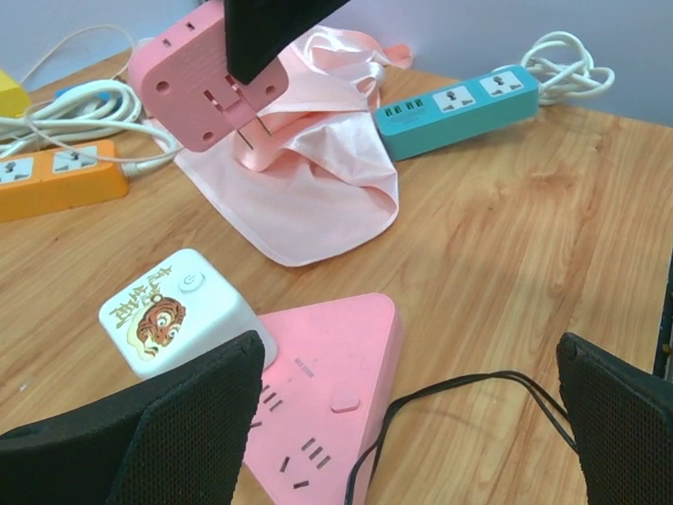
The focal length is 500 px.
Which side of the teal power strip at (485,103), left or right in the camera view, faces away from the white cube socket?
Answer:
Right.
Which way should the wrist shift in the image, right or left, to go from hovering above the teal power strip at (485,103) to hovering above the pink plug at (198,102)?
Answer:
Left.
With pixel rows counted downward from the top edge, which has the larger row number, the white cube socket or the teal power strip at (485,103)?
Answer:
The white cube socket.
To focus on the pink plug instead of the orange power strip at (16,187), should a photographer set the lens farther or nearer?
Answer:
Nearer.
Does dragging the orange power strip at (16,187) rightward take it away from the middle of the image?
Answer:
No.
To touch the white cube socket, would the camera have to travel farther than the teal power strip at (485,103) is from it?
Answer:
No.
